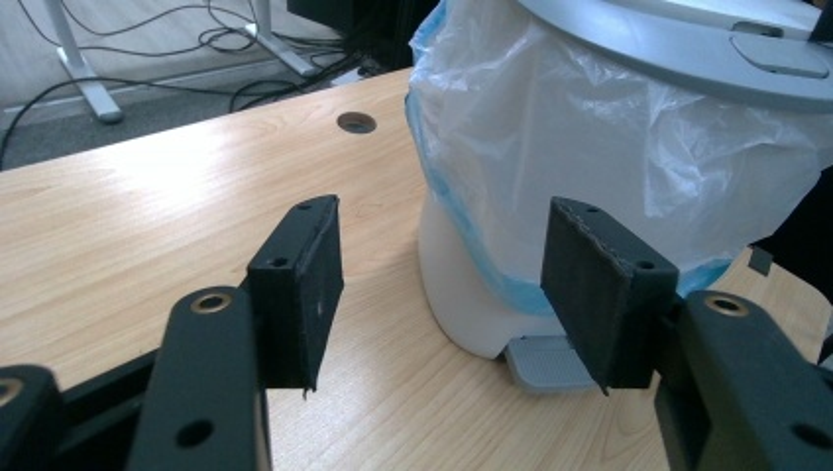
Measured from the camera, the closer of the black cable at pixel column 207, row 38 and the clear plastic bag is the clear plastic bag.
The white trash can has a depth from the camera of 16.0 cm.
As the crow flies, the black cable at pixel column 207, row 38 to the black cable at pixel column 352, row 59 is 65.9 cm.
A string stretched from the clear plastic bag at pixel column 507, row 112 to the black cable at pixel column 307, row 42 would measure 214.6 cm.
